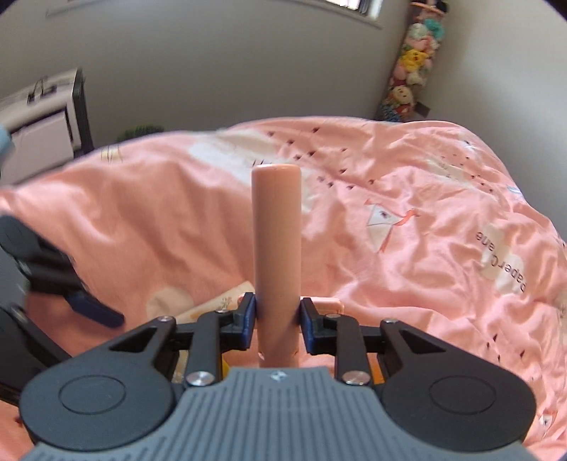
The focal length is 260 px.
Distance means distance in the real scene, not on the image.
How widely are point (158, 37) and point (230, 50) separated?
0.374 meters

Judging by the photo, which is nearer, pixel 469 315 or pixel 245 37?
pixel 469 315

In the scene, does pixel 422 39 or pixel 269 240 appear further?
pixel 422 39

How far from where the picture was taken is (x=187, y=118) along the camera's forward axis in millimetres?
1270

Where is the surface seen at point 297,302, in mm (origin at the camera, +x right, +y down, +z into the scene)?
(9, 31, 130)

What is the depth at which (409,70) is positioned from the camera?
57.60 inches

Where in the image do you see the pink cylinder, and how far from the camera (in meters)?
(276, 248), 0.120 meters

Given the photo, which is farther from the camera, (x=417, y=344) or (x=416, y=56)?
(x=416, y=56)

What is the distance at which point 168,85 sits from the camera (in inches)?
41.86

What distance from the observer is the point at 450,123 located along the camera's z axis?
2.678ft

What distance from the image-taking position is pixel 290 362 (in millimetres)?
135

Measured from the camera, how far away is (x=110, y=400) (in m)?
0.043

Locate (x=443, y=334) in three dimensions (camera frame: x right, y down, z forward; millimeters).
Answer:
(204, 118, 269)

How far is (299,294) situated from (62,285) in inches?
6.28

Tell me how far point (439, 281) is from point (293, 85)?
4.778 ft

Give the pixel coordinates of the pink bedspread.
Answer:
[425, 220]

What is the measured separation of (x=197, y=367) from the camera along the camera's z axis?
0.062 m

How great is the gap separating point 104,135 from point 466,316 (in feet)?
5.039

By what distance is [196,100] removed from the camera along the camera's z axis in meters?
1.210
